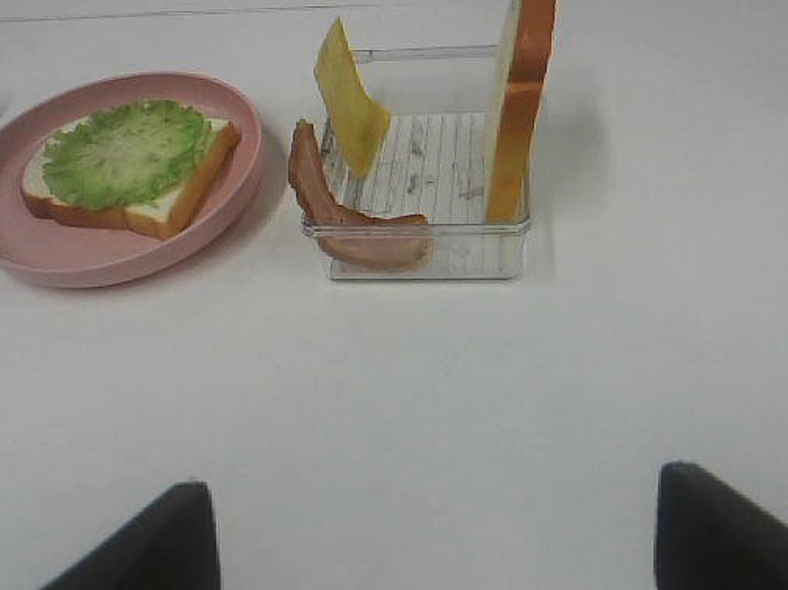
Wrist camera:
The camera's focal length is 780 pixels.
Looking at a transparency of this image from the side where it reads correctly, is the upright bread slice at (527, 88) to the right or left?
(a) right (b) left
(a)
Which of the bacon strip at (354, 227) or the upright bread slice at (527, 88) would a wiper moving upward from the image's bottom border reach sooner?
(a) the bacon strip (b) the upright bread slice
(a)
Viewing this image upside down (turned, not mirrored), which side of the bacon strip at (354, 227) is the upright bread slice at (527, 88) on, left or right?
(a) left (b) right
(a)
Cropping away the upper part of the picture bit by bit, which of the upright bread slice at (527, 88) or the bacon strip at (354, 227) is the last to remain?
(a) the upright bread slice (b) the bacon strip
(b)
